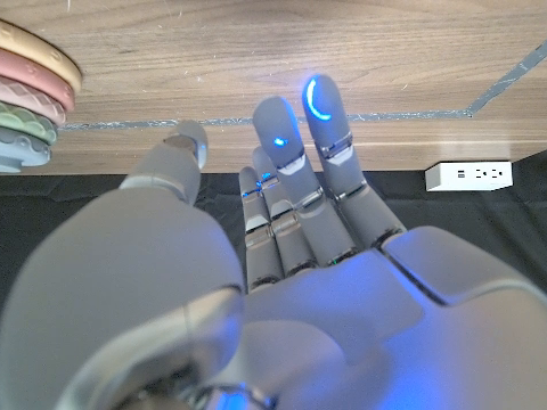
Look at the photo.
farther from viewpoint the spot at x=472, y=227 vs the spot at x=68, y=216 ... spot at x=68, y=216
estimated depth of the spot at x=197, y=82 (cm) ... 27.1
Distance (the spot at x=234, y=156, the spot at x=197, y=82) (cm) ... 23.0
straight-line distance the spot at x=470, y=165 to the spot at x=472, y=227 (cm) ... 13.3
the spot at x=465, y=206 observed depth (cm) ... 52.2
the spot at x=234, y=156 range from camera (cm) ... 49.9
the spot at x=470, y=165 depth (from camera) (cm) ... 46.5
